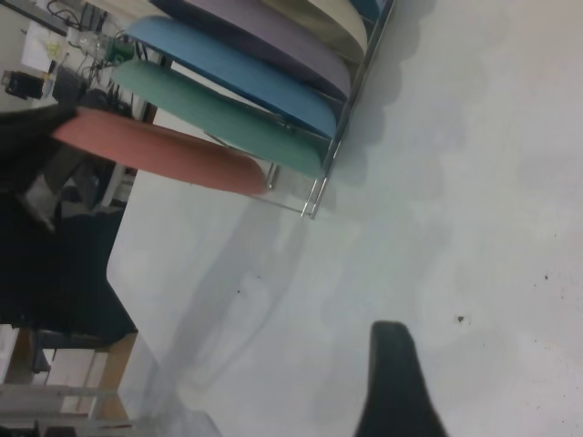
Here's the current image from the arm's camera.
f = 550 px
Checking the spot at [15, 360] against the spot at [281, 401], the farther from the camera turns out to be the spot at [15, 360].
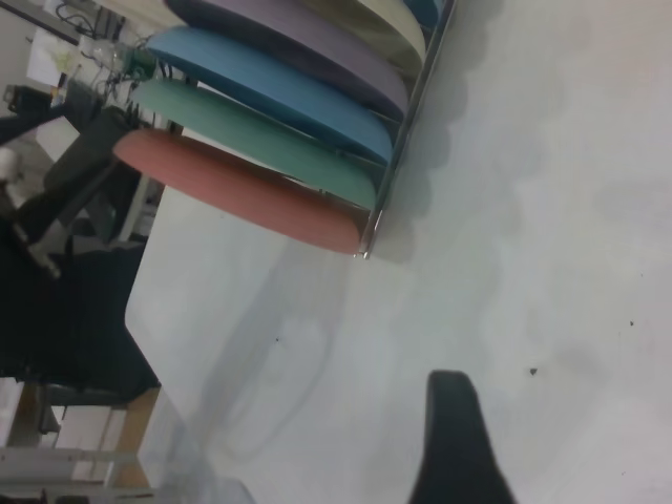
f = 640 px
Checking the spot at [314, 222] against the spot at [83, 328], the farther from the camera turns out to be the spot at [83, 328].
